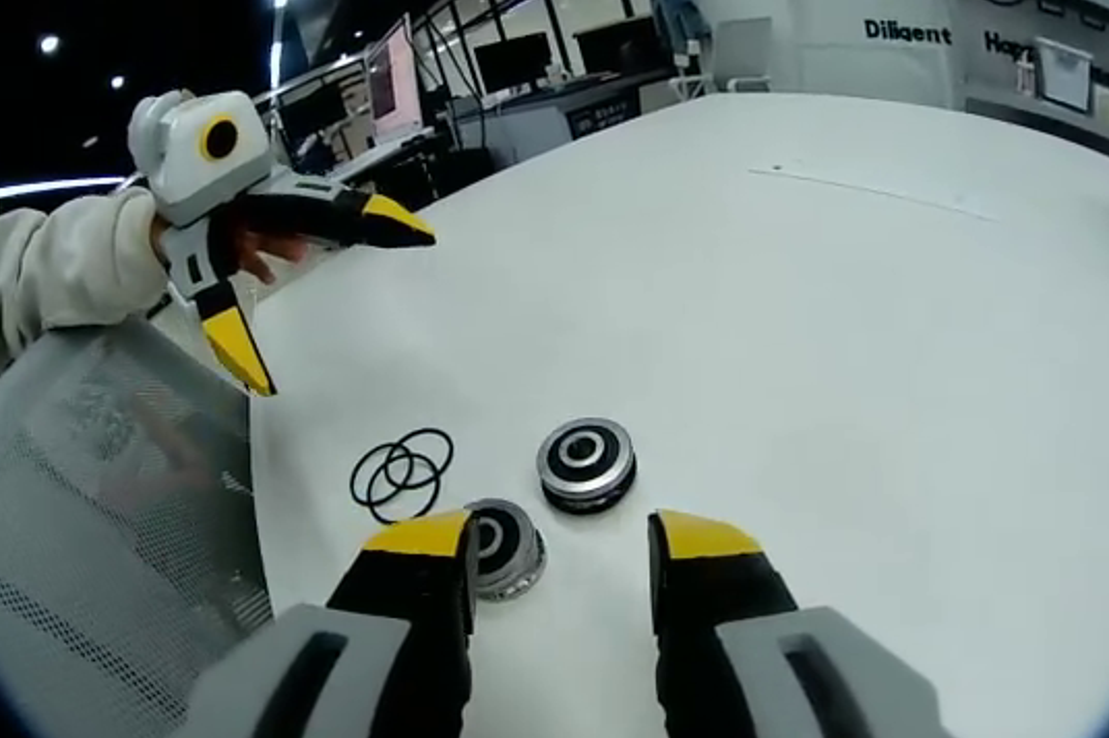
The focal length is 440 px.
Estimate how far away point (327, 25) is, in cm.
65.5
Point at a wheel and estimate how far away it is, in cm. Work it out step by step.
Location: (588, 466)
Opposite edges: (536, 466), (636, 466)
Size in the image = 636 - 536 = 100 px
True size ≈ 4.2 cm
Distance from the camera = focal length · true size / size in the image = 440 · 4.2 / 100 = 18.5 cm
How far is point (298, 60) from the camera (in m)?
4.057
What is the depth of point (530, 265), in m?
0.397
